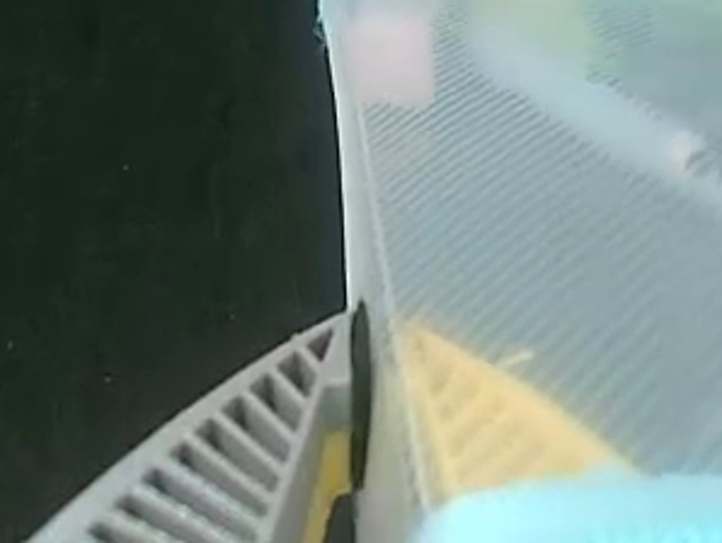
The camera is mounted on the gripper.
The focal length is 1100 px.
Input: For the log: distance between the spot at <199, 127> and the spot at <536, 13>? Answer in centimeters. Round it.
Output: 11 cm
Input: Find the distance between the spot at <153, 185> and the camera. Answer in centimeters. Round it.
Output: 32 cm
Input: Is the spot at <265, 61> less than 20 cm from the camera? Return a boolean.
Output: false
Input: Check: the spot at <277, 258> nearer than 20 cm to camera? Return a boolean.
Output: false
Input: What's the depth of the spot at <192, 56> in this frame? Answer in centimeters. Round it.
Output: 32 cm
Input: I'd like the distance from the camera to the spot at <199, 127>. Answer in centimeters. Round it.
Output: 32 cm
Input: Looking at this photo, what's the depth of the spot at <633, 25>? Answer in centimeters. Round it.
Output: 27 cm
Input: I want to know how far the spot at <536, 13> is from the camera. Answer in centimeters. Round it.
Output: 27 cm
